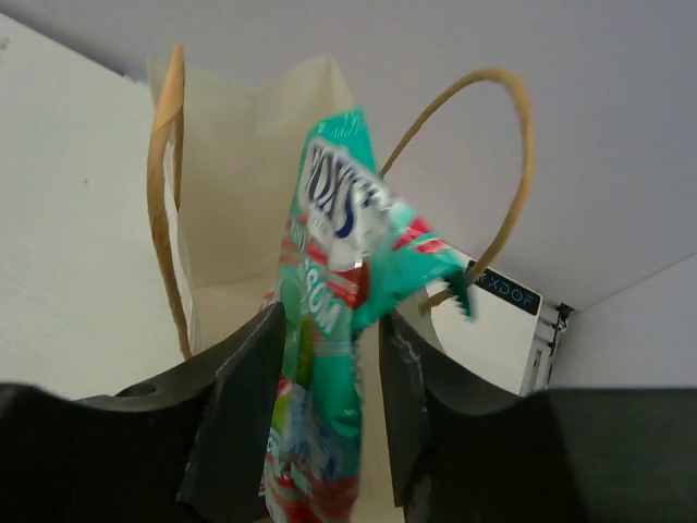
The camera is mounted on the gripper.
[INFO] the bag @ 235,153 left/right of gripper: Left
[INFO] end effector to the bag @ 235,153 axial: 16.9cm
